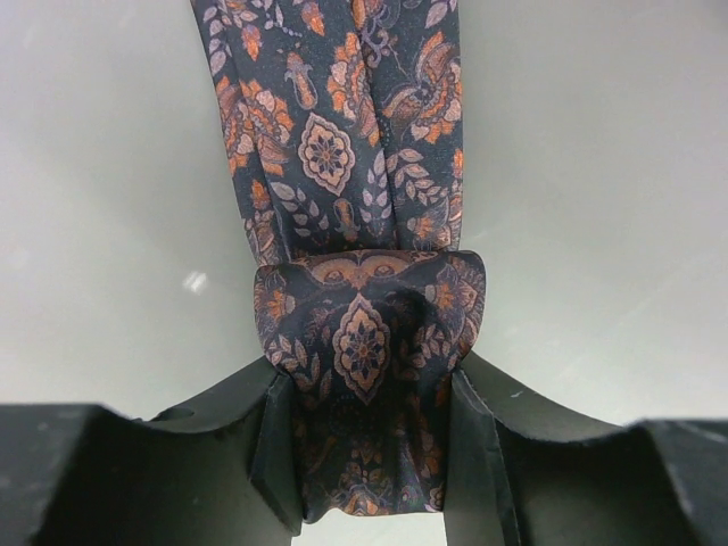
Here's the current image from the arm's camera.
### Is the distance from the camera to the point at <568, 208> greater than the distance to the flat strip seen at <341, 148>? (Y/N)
Y

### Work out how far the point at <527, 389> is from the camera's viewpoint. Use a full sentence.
The point at <527, 389> is at a depth of 8.8 cm.

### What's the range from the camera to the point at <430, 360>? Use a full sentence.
The point at <430, 360> appears at a camera distance of 10.1 cm.

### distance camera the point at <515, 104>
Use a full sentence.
From the lens, the point at <515, 104> is about 12.2 cm away.

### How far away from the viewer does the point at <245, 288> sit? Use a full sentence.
The range from the camera to the point at <245, 288> is 14.1 cm.

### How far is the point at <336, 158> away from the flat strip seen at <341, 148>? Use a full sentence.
In the real scene, the point at <336, 158> and the flat strip seen at <341, 148> are separated by 0.3 cm, point to point.

